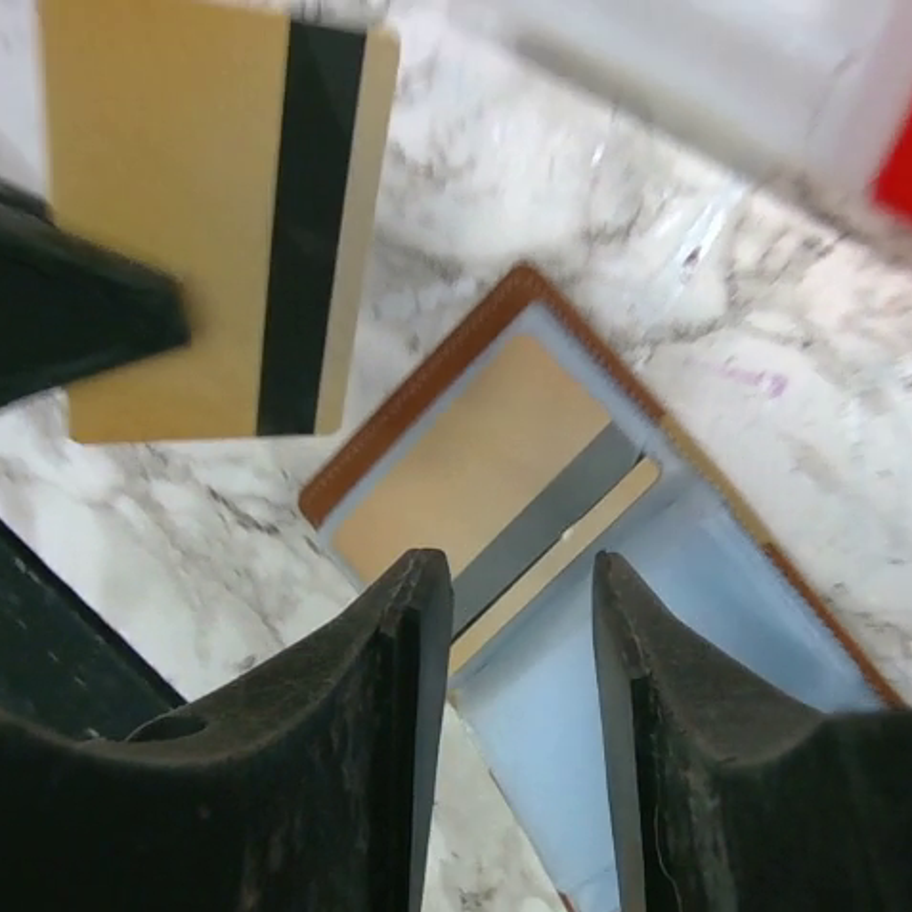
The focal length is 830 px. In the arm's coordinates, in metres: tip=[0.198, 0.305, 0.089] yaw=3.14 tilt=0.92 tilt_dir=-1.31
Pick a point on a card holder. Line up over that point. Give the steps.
Card holder: at (522, 463)
Spot straight below the gripper: (619, 535)
Offset right in the picture ≈ -0.026 m
Offset up in the picture ≈ 0.019 m
Picture right, in the arm's axes = (cos(yaw), sin(yaw)) = (cos(3.14), sin(3.14)) = (-1.000, 0.002)
Picture up, in the arm's axes = (-sin(yaw), cos(yaw)) = (-0.002, -1.000)
Move = offset right × picture right + offset up × picture up = -0.026 × (-1.000, 0.002) + 0.019 × (-0.002, -1.000) = (0.026, -0.019) m
Target = tip + move = (0.198, 0.305) + (0.026, -0.019) = (0.224, 0.286) m
Distance to move = √(0.026² + (-0.019)²) = 0.032 m
Lined up to begin with (within 0.02 m)? 0.032 ≥ 0.02, so no
